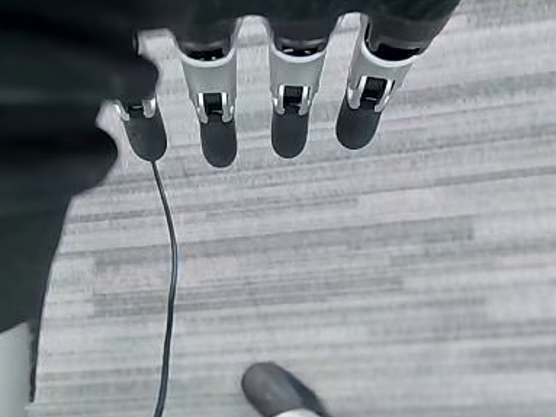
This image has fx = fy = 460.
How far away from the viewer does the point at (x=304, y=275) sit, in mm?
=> 601 millimeters
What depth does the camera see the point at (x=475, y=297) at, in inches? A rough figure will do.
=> 24 inches
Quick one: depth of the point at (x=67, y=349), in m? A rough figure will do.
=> 0.57 meters
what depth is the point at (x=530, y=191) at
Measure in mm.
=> 632 millimeters
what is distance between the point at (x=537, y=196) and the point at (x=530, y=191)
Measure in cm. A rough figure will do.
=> 1 centimeter
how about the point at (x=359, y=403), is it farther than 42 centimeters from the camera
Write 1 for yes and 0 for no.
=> 1
